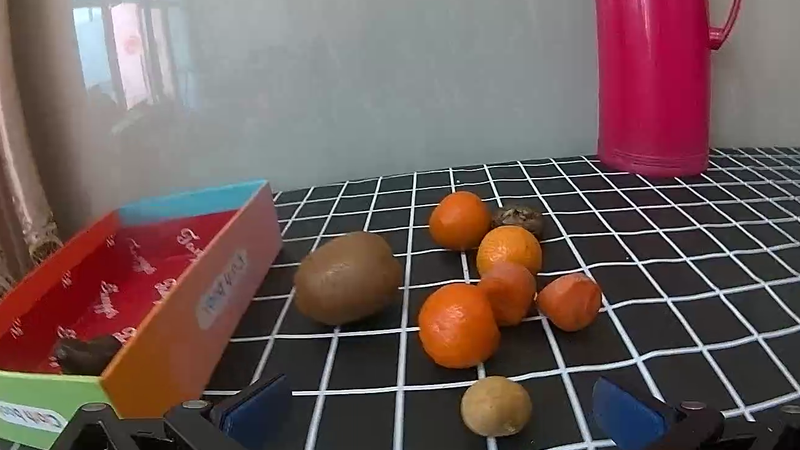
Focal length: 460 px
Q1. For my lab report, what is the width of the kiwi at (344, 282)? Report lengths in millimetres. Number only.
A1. 63

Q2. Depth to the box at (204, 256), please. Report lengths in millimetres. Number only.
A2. 233

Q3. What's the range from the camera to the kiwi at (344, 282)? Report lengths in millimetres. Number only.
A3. 248

